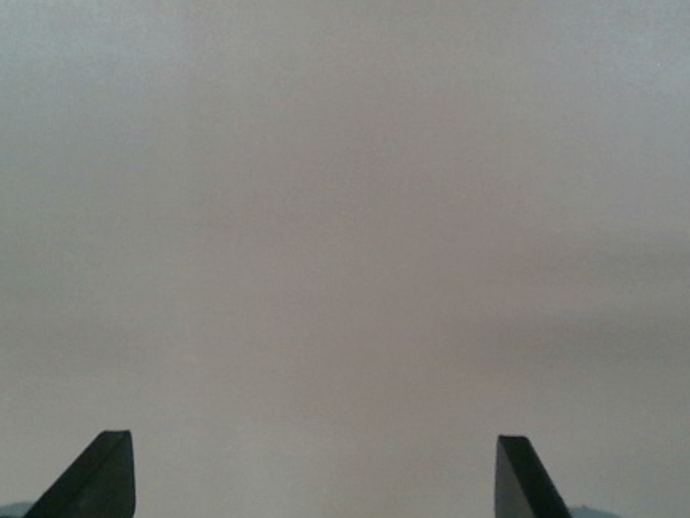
distance from the surface at (507, 486) to the surface at (212, 141) is roughly 47.2cm
Between the surface at (158, 141) and the surface at (507, 486), the one more in the foreground is the surface at (507, 486).
The surface at (212, 141) is at a depth of 55.6cm.
The surface at (329, 171) is at a depth of 55.9cm.
The picture puts the surface at (37, 2) at a depth of 53.3cm.
The camera is separated from the surface at (595, 423) by 60.6cm.
